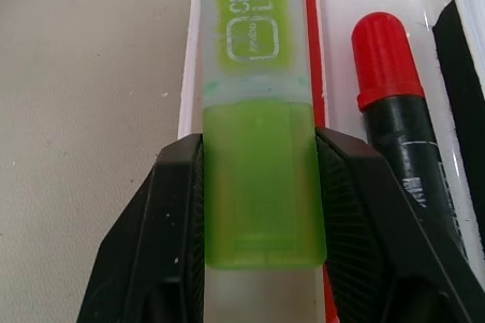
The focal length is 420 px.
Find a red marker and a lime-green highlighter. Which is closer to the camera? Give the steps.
Red marker: at (391, 76), depth ≈ 12.6 cm
Lime-green highlighter: at (256, 68), depth ≈ 9.5 cm
Depths: 9.5 < 12.6
Closer to the camera: lime-green highlighter
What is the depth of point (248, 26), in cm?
9.8
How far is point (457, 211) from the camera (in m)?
0.12
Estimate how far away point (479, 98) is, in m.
0.12
